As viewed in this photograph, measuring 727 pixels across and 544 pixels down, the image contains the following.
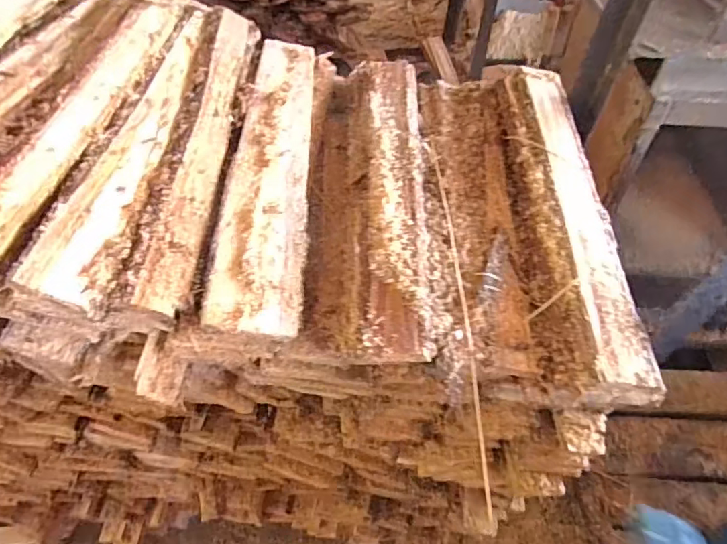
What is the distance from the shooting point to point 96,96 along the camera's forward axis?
62.2cm

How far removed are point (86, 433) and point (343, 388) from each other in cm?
38.8

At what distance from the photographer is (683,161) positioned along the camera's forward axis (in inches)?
54.65

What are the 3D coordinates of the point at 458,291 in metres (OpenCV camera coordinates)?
(0.102, 0.021, 0.573)

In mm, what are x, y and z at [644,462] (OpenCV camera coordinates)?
(696, 472, 1318)

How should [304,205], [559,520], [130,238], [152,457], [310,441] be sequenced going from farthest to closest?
[559,520] → [152,457] → [310,441] → [304,205] → [130,238]

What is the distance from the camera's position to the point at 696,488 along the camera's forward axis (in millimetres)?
1298

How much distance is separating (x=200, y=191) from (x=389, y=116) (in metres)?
0.280

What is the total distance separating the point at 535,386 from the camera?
53.7 cm

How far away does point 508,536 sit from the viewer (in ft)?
4.019

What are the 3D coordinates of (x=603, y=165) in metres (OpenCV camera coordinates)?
(0.553, -0.246, 1.226)

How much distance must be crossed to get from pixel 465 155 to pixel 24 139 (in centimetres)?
52.0

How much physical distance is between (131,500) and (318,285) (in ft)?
2.398

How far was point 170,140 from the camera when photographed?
2.092ft

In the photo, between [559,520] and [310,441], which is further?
[559,520]

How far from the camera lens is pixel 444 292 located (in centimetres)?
57.0

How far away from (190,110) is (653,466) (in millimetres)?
1322

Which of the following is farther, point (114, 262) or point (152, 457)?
point (152, 457)

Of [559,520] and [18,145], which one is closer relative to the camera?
[18,145]

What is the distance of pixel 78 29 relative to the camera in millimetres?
707

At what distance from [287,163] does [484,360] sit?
0.339 metres

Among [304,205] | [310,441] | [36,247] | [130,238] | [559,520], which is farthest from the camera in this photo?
[559,520]

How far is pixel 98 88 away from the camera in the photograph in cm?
63.0
